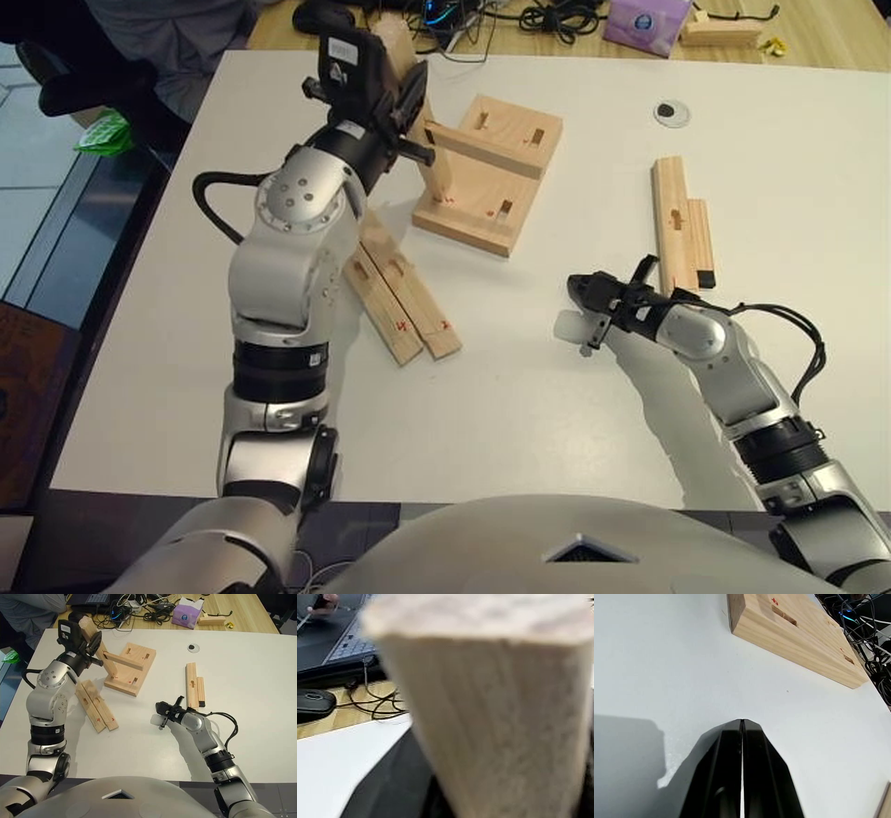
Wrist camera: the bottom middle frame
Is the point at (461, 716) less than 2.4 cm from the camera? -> No
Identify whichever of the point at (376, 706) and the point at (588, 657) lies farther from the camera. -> point at (376, 706)
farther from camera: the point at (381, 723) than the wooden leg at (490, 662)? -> Yes
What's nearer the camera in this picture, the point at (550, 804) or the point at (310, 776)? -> point at (550, 804)
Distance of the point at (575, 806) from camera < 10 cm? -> Yes
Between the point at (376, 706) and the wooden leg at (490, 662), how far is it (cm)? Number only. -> 44.8
